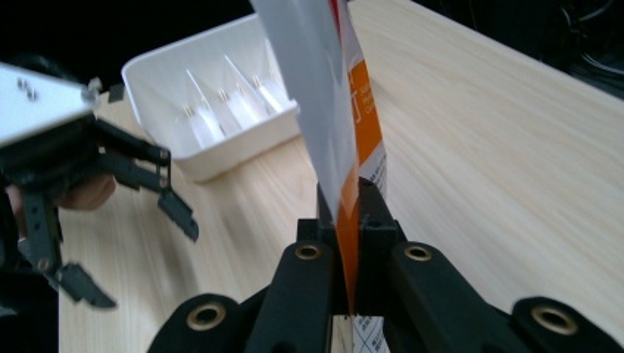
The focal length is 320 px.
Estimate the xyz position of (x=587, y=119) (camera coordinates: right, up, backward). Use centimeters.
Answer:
(29.8, 6.1, -34.2)

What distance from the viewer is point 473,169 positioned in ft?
1.051

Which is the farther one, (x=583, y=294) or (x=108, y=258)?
(x=108, y=258)

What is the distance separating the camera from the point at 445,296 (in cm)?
5.7

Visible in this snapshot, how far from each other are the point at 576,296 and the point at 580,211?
8.2 centimetres

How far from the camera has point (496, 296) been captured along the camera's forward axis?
9.59 inches

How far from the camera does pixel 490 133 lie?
13.70 inches

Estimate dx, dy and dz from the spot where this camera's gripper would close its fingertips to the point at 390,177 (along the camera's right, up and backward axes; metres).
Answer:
(0.072, 0.006, -0.216)

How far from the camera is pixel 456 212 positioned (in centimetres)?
29.3

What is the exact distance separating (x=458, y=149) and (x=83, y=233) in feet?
1.330

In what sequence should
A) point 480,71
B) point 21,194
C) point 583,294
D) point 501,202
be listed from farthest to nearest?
point 480,71 → point 501,202 → point 583,294 → point 21,194

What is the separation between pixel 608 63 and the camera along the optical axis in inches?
51.17

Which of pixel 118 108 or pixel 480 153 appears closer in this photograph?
pixel 480 153

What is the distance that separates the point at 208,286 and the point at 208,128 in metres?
0.205

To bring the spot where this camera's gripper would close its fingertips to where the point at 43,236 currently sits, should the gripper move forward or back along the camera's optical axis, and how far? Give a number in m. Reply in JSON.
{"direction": "forward", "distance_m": 0.082}

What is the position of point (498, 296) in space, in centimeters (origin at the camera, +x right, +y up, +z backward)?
(14.3, -9.2, -24.3)

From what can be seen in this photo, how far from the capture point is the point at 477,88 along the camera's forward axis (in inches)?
15.61

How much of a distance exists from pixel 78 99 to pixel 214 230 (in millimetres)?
172

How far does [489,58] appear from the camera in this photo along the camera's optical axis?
0.434 meters

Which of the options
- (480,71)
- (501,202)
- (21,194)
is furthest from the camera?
(480,71)

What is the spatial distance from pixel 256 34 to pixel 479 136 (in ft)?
0.953

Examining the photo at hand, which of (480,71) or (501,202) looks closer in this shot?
(501,202)

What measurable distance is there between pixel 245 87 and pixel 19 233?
0.285 metres

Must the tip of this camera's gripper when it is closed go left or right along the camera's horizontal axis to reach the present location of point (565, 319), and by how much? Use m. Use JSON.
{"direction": "right", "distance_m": 0.033}

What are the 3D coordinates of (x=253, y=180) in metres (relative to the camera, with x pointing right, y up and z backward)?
(-0.063, -0.004, -0.349)

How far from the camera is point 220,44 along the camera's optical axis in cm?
38.8

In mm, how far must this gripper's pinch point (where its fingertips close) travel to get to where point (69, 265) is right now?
184
